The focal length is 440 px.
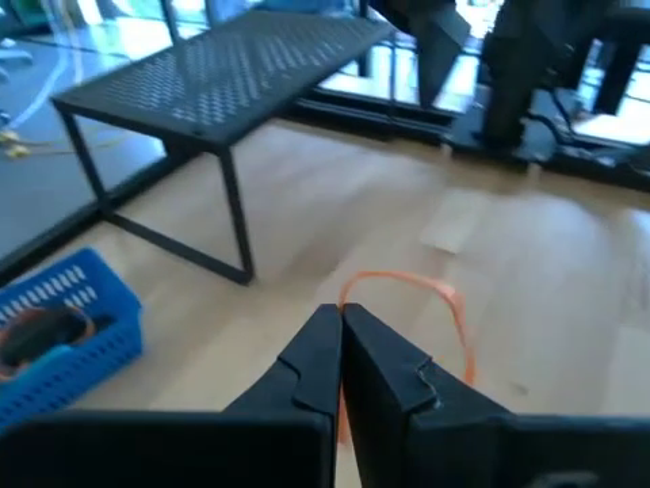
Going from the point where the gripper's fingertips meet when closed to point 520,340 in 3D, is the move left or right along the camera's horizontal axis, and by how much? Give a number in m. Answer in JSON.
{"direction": "right", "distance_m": 0.154}

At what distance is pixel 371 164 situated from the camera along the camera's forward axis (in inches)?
22.87

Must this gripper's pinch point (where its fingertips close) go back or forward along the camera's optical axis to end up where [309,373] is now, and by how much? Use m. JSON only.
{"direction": "back", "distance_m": 0.041}

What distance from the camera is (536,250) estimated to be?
441 millimetres

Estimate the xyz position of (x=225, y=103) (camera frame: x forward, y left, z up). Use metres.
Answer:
(0.378, 0.087, 0.122)

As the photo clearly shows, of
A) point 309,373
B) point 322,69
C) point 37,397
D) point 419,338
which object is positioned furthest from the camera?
point 322,69

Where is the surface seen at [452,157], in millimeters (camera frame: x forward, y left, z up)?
(581, -165, 112)

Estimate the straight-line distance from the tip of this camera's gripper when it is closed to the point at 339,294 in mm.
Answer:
298

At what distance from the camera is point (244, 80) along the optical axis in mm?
414

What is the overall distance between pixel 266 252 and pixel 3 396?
25.5cm

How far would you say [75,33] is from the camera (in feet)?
14.074

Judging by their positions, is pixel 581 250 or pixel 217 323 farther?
pixel 581 250

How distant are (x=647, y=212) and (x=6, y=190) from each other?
8.748 feet

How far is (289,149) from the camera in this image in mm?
622

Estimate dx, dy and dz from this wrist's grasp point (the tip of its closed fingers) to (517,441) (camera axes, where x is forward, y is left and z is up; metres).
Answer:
(-0.074, -0.012, 0.005)

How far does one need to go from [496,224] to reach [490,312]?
126 mm

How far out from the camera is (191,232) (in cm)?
49.0

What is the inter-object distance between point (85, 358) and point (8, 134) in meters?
3.082

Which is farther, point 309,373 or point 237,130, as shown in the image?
point 237,130

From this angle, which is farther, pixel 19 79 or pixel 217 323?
pixel 19 79

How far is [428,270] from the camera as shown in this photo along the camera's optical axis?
1.400ft

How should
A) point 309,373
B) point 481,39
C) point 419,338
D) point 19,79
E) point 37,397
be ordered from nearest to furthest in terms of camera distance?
point 309,373
point 37,397
point 419,338
point 481,39
point 19,79

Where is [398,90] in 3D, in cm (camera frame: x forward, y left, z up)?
(69.6, -11.4, 24.1)

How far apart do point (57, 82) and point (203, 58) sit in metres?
3.706

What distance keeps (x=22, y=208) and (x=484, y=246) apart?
230.8 centimetres

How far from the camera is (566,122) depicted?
55.8cm

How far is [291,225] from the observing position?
0.490m
